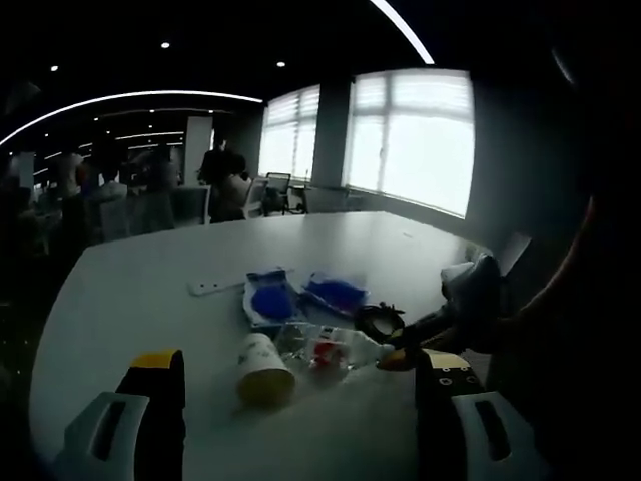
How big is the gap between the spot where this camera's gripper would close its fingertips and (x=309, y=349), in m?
0.194

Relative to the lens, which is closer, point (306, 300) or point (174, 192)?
point (306, 300)

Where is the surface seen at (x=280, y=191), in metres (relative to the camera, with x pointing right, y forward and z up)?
(-0.367, 2.542, 0.756)

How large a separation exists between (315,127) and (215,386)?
3.324 meters

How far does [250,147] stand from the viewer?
13.867 ft

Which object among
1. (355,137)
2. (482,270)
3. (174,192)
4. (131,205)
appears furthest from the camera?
(355,137)

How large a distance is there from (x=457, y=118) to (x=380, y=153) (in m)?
1.058

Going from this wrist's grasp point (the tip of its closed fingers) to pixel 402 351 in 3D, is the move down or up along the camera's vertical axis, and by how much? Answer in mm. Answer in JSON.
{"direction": "down", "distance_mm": 79}

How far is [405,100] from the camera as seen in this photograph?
1774 millimetres

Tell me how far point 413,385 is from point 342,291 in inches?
10.12

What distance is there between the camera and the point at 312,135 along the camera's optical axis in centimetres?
294.2

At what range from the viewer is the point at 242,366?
23.5 cm

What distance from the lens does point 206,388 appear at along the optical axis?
23.1 cm

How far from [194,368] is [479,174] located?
2283mm

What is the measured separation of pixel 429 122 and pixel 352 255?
79.02 inches

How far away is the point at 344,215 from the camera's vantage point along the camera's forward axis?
4.206 ft

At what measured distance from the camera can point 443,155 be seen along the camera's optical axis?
5.474 ft

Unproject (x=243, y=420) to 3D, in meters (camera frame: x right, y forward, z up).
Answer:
(-0.085, 0.198, -0.213)

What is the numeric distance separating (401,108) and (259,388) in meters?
2.676

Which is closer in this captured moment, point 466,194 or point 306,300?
point 306,300

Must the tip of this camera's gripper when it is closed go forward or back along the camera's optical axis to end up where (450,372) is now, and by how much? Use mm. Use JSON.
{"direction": "back", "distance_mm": 55}

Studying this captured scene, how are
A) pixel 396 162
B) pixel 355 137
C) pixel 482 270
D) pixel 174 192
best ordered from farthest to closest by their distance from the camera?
pixel 355 137 → pixel 396 162 → pixel 174 192 → pixel 482 270

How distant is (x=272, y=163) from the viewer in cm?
381.6

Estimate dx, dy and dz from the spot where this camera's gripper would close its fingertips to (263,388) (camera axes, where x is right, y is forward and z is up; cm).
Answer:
(-5.8, 10.5, -12.4)

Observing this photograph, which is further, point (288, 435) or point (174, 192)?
point (174, 192)

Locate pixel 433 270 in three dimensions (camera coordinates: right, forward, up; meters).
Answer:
(0.433, 0.658, -0.060)

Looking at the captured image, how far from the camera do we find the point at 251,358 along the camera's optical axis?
24.1 cm
